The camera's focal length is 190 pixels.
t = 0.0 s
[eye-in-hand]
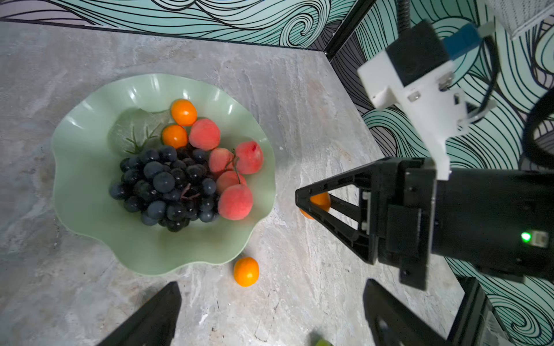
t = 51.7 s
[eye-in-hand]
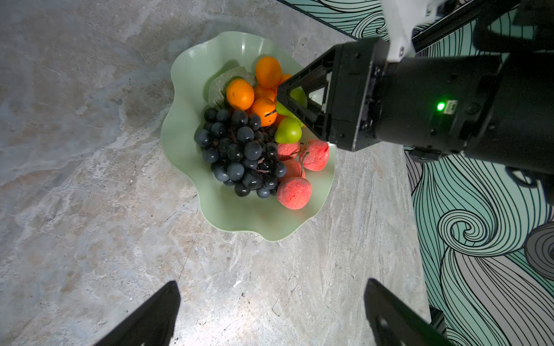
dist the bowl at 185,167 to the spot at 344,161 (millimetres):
319
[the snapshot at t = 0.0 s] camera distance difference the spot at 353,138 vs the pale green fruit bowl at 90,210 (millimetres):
318
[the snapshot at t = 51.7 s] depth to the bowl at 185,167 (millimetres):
178
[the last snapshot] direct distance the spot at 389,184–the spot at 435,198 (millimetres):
201
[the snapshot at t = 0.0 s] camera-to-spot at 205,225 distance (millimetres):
237
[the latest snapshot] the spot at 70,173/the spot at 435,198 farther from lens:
spot at 435,198
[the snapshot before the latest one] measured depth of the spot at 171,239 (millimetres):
204
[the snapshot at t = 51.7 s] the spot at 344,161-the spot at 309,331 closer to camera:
spot at 309,331
